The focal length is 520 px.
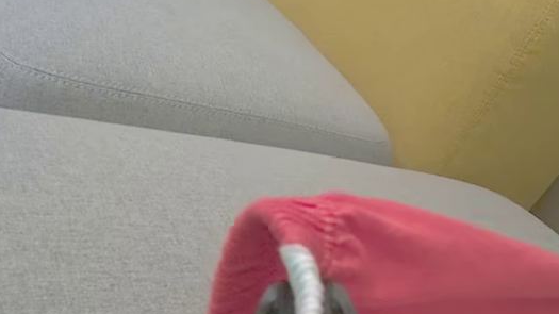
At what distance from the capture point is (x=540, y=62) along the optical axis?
2.354 feet

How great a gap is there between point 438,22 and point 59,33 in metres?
0.532

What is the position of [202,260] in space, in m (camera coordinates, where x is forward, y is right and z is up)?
(0.278, -0.041, -0.056)

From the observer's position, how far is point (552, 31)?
0.706 metres

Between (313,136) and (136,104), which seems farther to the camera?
(313,136)

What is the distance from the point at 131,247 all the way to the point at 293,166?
0.681 ft

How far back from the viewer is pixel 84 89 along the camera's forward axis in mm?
528

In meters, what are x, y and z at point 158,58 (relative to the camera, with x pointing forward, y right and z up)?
(0.601, -0.131, 0.105)

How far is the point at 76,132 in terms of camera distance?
36.8 centimetres

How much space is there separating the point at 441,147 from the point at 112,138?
21.40 inches

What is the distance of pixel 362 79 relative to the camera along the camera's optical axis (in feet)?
3.036

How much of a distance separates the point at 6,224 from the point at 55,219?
2.3 centimetres

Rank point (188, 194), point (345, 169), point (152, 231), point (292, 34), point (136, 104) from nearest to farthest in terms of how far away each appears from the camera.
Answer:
1. point (152, 231)
2. point (188, 194)
3. point (345, 169)
4. point (136, 104)
5. point (292, 34)

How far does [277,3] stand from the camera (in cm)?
121.6

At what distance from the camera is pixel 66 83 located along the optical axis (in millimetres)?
521

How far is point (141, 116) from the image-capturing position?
55.8 centimetres

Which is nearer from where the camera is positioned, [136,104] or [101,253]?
[101,253]
